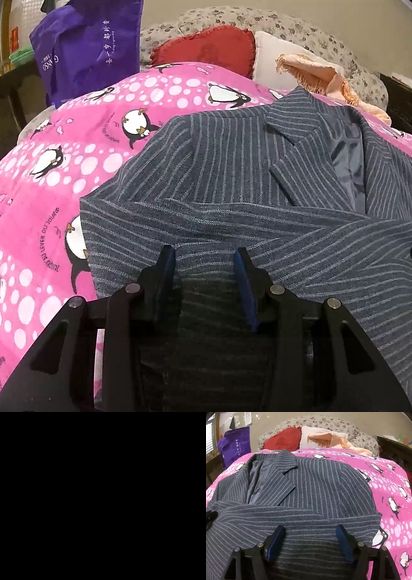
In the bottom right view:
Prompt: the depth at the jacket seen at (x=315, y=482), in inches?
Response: Its depth is about 5.8 in.

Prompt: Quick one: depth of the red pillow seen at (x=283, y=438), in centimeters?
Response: Around 64.5 cm.

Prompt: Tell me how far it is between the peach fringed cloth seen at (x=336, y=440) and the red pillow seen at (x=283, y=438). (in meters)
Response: I'd say 0.457 m.

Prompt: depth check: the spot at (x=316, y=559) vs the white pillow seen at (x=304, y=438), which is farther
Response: The white pillow seen at (x=304, y=438) is the farther one.

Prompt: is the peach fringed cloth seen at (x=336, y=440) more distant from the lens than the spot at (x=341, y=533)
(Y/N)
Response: Y

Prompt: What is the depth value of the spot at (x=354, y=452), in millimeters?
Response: Somewhere near 329 mm.

